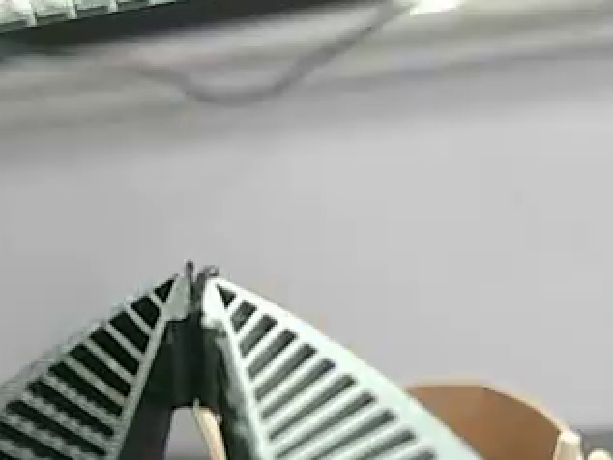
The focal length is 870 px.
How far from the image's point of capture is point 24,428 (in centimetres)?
9.7

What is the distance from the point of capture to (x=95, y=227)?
1.756ft

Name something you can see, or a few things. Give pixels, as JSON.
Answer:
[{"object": "cup", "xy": [484, 437]}]

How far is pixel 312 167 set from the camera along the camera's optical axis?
509mm

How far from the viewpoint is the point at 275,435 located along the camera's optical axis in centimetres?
9.8

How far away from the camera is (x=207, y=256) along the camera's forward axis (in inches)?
21.31

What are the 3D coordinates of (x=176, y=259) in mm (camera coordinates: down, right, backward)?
(19, -81, -544)

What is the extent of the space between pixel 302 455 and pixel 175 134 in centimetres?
42.4

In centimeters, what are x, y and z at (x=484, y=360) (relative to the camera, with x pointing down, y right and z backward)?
(8.0, 10.9, -56.3)

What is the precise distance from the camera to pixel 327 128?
497mm

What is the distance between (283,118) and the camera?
1.628 ft

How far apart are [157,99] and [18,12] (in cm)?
9.1

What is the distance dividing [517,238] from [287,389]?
1.432 ft

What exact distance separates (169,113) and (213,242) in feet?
0.287

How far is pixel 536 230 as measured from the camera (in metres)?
0.521
